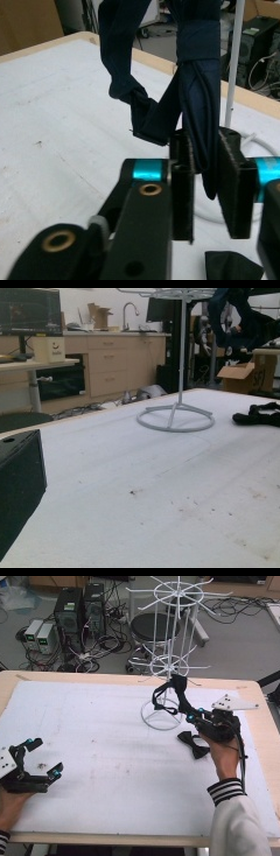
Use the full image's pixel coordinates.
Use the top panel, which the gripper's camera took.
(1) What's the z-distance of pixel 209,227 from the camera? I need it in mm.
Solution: 229 millimeters.
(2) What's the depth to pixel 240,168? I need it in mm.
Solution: 75 millimeters.
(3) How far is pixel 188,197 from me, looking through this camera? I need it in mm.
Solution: 80 millimeters.
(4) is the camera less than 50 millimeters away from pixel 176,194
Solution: No.
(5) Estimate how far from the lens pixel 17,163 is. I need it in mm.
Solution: 329 millimeters.
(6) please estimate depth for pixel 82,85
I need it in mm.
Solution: 463 millimeters.
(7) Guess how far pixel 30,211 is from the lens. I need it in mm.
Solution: 271 millimeters.
